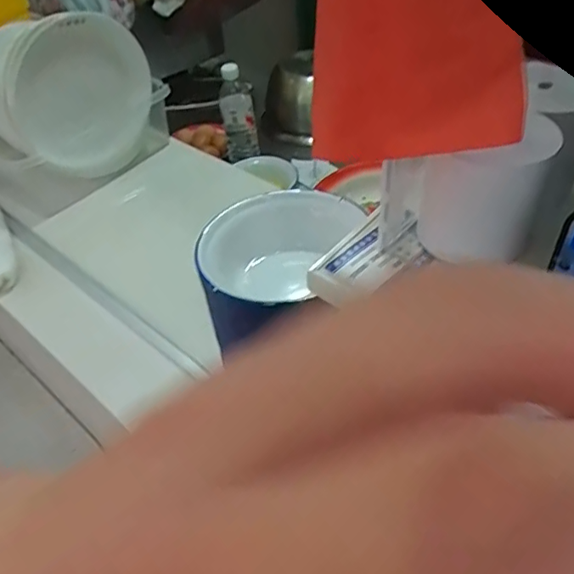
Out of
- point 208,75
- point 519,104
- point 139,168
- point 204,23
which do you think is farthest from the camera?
point 208,75

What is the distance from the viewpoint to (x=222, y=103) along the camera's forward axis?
3.536 ft

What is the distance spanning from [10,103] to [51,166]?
10.6 centimetres

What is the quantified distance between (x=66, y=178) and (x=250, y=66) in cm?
90.2

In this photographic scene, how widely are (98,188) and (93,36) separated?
0.785ft

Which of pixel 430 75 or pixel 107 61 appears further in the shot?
pixel 107 61

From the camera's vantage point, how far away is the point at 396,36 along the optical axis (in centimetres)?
25.6

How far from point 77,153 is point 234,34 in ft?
2.581

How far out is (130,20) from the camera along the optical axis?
1146mm

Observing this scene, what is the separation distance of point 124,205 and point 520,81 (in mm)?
815

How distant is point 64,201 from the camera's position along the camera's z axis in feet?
2.938

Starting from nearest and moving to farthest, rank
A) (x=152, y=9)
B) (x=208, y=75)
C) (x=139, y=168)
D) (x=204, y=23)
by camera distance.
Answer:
(x=139, y=168) → (x=152, y=9) → (x=204, y=23) → (x=208, y=75)

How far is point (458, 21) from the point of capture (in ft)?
0.761

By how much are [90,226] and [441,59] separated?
2.605 ft

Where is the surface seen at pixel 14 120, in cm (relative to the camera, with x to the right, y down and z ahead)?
(-38.0, -23.3, 75.7)

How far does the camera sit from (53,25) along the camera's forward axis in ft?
2.280

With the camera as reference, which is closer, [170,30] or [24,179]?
[24,179]

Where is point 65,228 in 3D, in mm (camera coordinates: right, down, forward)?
(-365, -96, 897)

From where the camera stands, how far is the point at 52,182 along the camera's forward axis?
2.793 ft

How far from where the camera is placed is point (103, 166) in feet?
2.885

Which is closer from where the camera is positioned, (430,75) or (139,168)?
(430,75)

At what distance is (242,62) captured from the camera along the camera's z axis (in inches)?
61.21

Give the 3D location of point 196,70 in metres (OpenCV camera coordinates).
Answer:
(-0.242, -0.580, 1.451)
